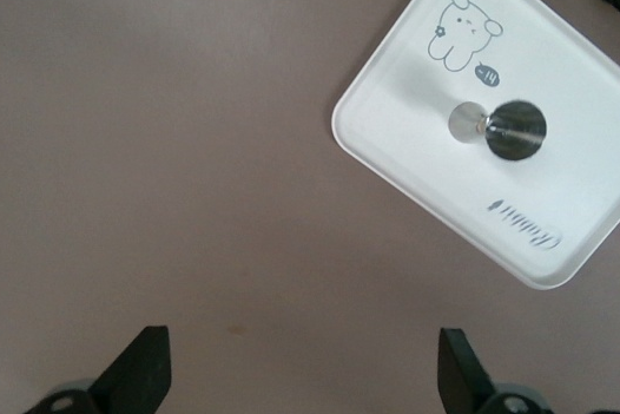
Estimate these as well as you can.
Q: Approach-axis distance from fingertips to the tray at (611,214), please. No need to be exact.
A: 0.32 m
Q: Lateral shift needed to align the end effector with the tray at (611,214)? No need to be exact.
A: 0.30 m to the right
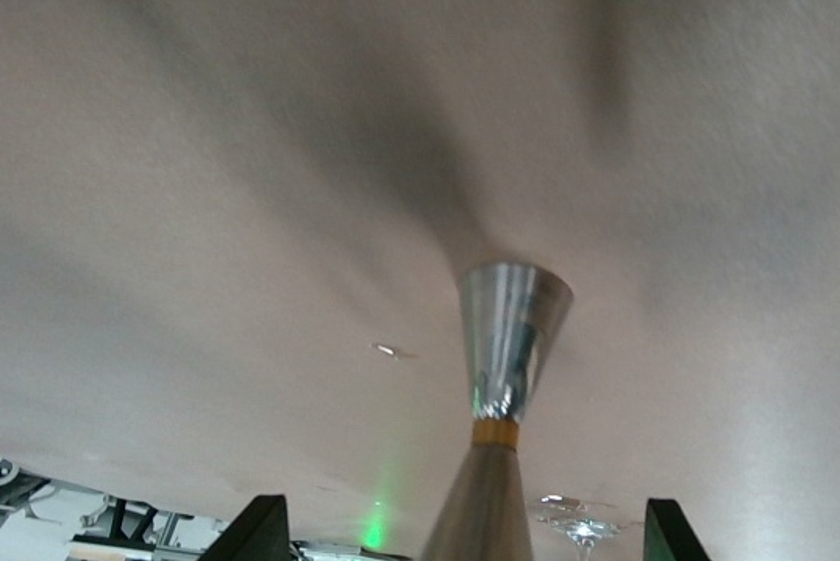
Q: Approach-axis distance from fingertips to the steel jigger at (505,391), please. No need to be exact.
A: 0.03 m
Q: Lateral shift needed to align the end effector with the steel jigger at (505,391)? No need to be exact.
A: 0.01 m to the right
